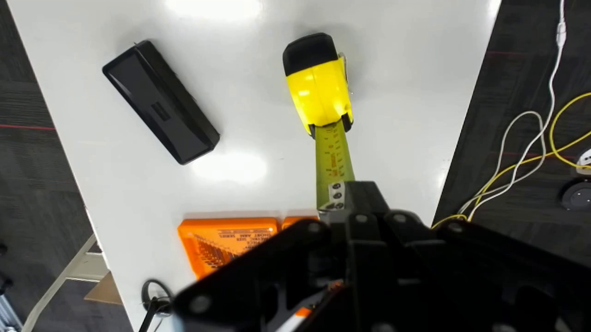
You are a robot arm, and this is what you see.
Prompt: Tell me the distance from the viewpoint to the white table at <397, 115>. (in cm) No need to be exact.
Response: about 35 centimeters

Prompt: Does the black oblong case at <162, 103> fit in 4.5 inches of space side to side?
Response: yes

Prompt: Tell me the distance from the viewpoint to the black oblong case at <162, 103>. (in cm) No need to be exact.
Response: about 33 centimeters

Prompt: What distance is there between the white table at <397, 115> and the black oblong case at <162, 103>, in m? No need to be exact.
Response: about 0.24 meters

